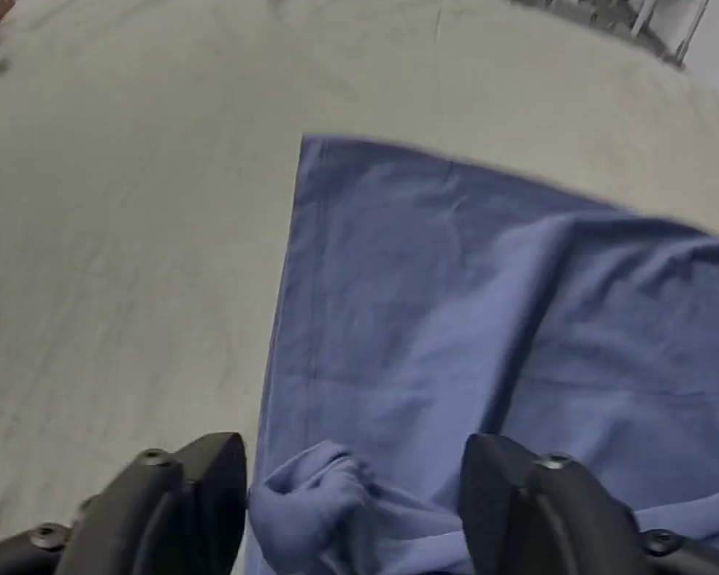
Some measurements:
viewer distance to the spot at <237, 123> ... 28.3cm
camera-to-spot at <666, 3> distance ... 243.8cm
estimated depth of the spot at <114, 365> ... 16.9cm
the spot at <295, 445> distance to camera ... 16.2cm
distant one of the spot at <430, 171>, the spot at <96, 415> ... the spot at <430, 171>
